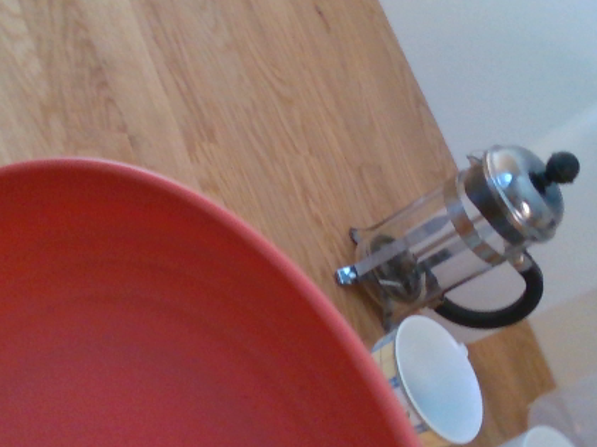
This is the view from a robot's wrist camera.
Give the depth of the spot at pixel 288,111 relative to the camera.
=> 0.695 meters
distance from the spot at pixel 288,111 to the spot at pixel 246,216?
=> 0.134 meters
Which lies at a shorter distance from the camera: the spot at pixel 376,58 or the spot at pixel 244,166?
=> the spot at pixel 244,166
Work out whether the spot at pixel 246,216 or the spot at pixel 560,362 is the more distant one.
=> the spot at pixel 560,362
